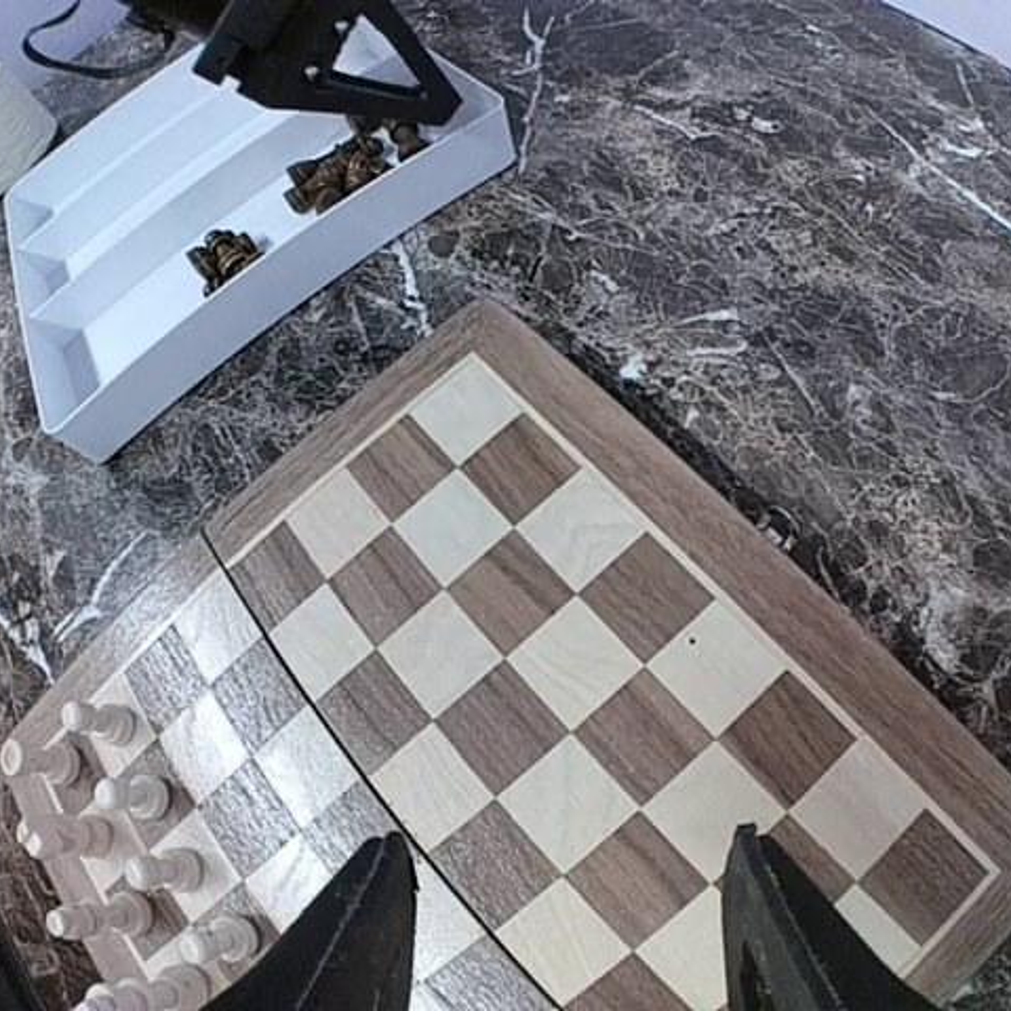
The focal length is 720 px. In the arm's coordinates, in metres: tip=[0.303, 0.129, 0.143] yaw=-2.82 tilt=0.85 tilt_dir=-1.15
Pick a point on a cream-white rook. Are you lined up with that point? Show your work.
Cream-white rook: pixel (110, 725)
Where the gripper would land if lowered vertically: (613, 833)
Gap right in the image ≈ -0.178 m
Gap up in the image ≈ 0.023 m
Image right, in the arm's axes = (cos(yaw), sin(yaw)) = (cos(-2.82), sin(-2.82)) = (-0.949, -0.316)
Image up, in the arm's axes = (-sin(yaw), cos(yaw)) = (0.316, -0.949)
Move = gap right × image right + gap up × image up = -0.178 × (-0.949, -0.316) + 0.023 × (0.316, -0.949) = (0.176, 0.034) m
New position = tip + move = (0.303, 0.129) + (0.176, 0.034) = (0.479, 0.163) m
Distance to move = √(0.176² + 0.034²) = 0.179 m
Lined up (within 0.02 m)? 0.179 ≥ 0.02, so no
